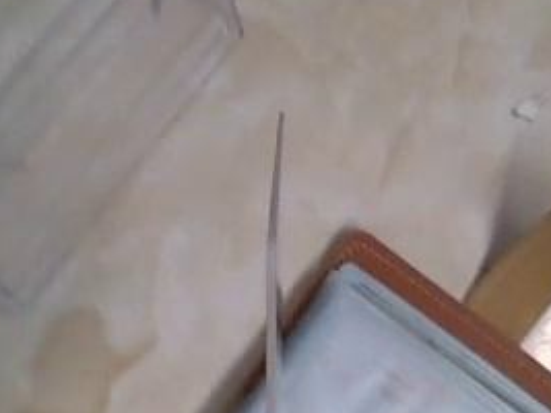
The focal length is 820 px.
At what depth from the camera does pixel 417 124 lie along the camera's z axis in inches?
9.76

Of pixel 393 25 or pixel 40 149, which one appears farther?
pixel 393 25

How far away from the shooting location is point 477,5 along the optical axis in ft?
0.85

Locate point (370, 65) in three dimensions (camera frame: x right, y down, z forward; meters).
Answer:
(0.029, -0.042, 0.248)

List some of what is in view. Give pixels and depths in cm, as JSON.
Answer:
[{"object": "card holder", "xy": [452, 304], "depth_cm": 23.7}]

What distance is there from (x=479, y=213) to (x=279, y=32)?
81 mm

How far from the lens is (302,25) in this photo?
0.24 metres

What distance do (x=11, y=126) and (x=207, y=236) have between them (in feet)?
0.20

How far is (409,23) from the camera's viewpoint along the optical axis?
253mm

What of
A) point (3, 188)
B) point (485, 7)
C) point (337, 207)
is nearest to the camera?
point (3, 188)

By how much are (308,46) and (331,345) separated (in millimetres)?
89

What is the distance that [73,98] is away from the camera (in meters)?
0.23

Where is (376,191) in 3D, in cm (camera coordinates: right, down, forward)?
(3.0, -0.4, 24.2)

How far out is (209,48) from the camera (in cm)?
23.7

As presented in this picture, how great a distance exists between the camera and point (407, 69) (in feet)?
0.82

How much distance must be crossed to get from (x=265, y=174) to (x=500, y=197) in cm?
7.4

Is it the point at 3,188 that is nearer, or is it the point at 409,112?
the point at 3,188

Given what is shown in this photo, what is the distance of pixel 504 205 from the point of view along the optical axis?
0.822ft
